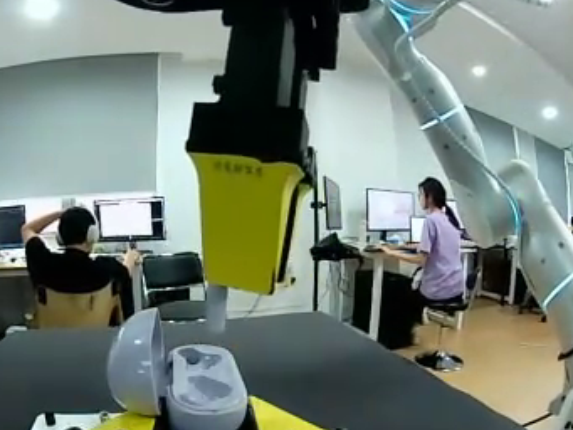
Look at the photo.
Quick one: the earbud case at <199, 412> or the spot at pixel <382, 185>, which is farther out from the camera?
=> The spot at pixel <382, 185>, by depth.
Quick one: the spot at pixel <335, 249> or the spot at pixel <479, 110>, which is farther out from the camera?
=> The spot at pixel <479, 110>, by depth.
Quick one: the spot at pixel <313, 387> or the spot at pixel <105, 398>, which is farther out from the camera?
=> The spot at pixel <313, 387>, by depth.
